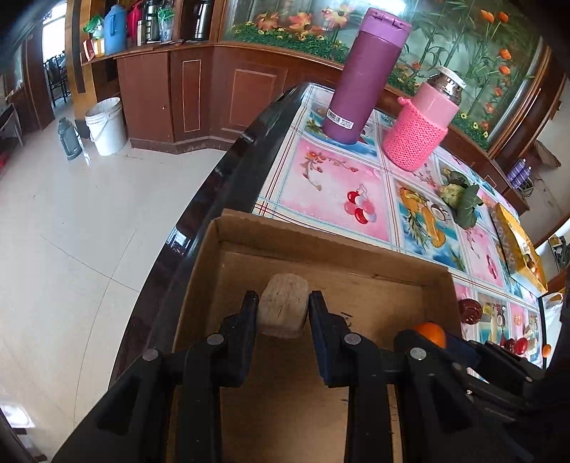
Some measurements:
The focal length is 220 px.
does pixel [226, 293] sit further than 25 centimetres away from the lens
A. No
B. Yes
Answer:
A. No
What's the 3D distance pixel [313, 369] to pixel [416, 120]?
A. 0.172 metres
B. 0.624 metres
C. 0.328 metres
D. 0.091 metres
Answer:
C. 0.328 metres
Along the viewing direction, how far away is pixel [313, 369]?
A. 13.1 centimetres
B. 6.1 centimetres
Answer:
A. 13.1 centimetres
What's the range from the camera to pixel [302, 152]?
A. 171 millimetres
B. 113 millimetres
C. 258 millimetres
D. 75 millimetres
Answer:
C. 258 millimetres
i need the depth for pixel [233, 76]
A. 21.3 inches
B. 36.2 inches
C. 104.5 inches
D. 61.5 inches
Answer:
B. 36.2 inches
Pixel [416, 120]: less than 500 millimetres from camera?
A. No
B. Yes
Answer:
B. Yes
